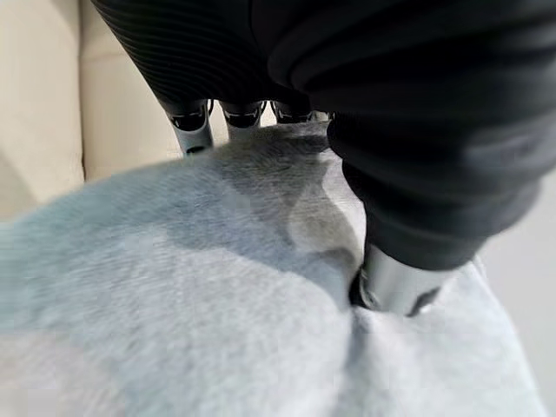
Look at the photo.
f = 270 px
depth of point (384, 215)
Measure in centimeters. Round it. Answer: 7 centimeters
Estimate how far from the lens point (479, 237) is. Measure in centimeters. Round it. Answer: 6 centimeters
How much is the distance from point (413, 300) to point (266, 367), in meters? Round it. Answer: 0.05 meters
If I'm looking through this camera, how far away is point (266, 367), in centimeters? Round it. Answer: 8 centimeters
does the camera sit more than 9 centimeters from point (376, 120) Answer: no
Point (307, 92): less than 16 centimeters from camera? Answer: yes
